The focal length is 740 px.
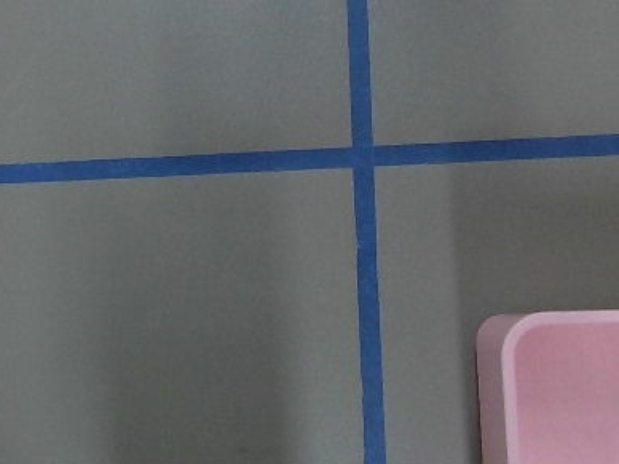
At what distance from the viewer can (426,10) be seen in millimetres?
360

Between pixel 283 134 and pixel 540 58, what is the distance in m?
0.128

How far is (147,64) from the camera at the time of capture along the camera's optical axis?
1.198 ft

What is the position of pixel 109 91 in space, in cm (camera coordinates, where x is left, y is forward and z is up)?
(10.1, 36.6, 7.1)

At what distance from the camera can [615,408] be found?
347 mm

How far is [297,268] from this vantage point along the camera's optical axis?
36.0cm

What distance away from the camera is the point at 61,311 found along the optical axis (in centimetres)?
36.4

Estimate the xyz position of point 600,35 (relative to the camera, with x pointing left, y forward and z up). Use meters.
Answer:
(-0.138, 0.356, 0.093)

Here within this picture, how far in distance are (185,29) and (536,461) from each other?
0.265 metres

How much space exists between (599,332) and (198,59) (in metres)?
0.230

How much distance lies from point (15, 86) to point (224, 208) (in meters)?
0.126

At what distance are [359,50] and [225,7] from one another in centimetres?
7.1

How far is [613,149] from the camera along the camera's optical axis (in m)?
0.354

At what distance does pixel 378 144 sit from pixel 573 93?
94 millimetres

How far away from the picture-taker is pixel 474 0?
14.11 inches

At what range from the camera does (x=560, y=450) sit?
1.139ft

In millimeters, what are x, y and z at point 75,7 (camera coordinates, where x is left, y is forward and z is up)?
(120, 367, 115)

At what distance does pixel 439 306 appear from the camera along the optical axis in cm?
35.6
